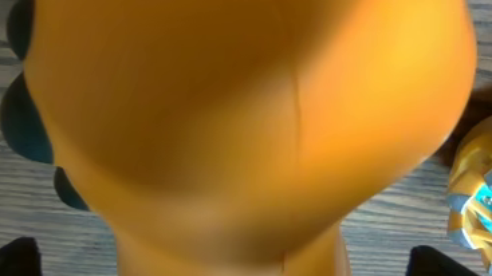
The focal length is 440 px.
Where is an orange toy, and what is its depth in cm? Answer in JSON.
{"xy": [243, 36], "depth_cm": 5.0}
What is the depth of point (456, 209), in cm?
11.7
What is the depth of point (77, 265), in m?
0.17
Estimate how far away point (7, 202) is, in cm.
14.5
